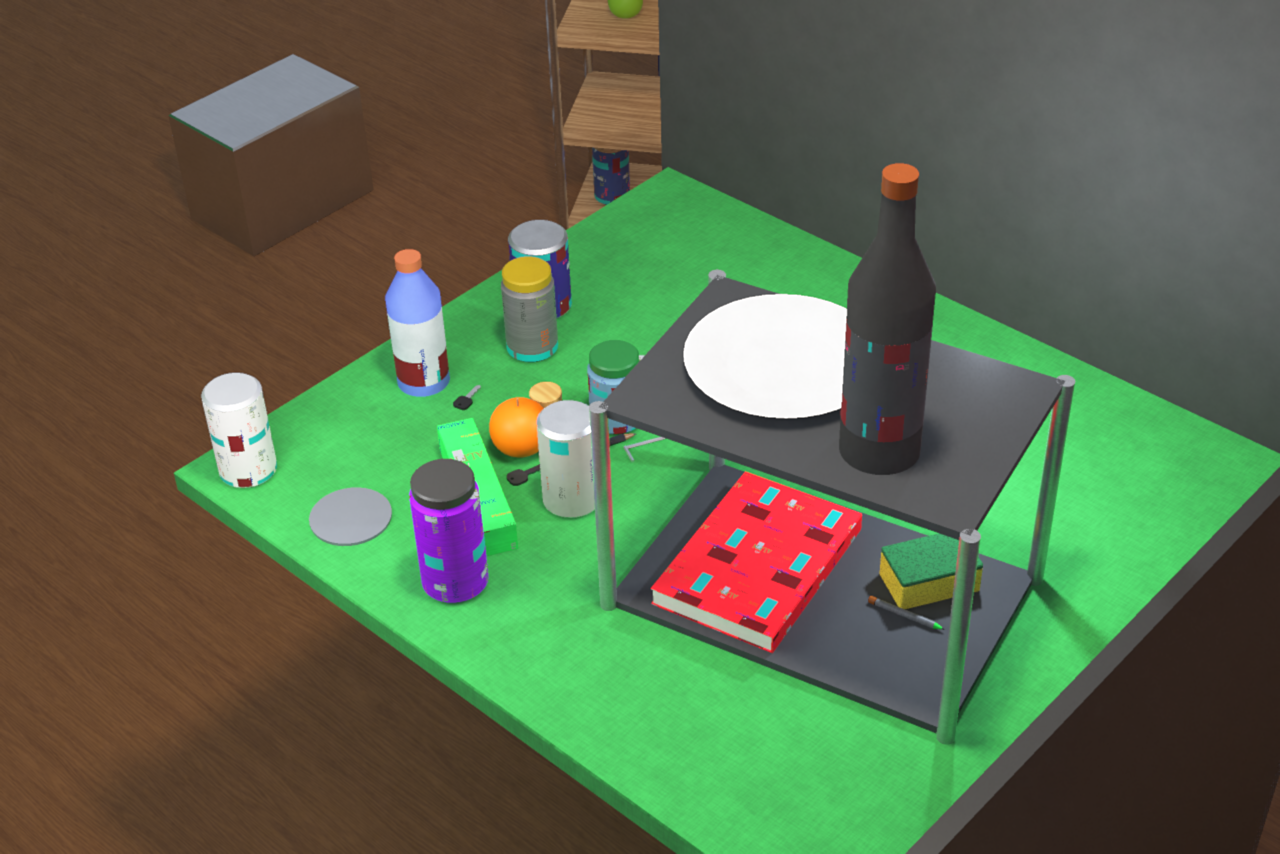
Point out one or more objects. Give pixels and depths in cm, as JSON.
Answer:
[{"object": "coaster", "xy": [350, 516], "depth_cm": 206.6}, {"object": "book", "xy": [757, 561], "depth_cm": 195.4}]

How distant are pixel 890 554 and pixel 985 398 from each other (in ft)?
0.772

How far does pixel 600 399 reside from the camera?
2.132 metres

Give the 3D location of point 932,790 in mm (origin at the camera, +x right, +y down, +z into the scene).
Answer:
(278, 345, 1759)

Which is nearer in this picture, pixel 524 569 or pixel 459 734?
pixel 524 569

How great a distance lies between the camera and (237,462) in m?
2.082

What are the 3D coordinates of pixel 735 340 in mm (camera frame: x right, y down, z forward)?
(95, -86, 1846)

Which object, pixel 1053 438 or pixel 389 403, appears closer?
pixel 1053 438

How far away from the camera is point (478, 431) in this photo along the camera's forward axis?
2.120 meters

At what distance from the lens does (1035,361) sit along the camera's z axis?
7.386ft

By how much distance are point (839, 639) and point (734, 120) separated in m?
0.848

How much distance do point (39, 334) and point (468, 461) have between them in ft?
6.532

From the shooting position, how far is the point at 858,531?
2014 mm

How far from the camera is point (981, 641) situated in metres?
1.889

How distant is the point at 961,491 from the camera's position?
5.499 feet

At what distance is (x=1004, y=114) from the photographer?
2.141 meters

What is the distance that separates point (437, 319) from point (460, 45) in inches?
102.76

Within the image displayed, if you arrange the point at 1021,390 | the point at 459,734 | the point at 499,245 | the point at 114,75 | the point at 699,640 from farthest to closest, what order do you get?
the point at 114,75, the point at 499,245, the point at 459,734, the point at 699,640, the point at 1021,390
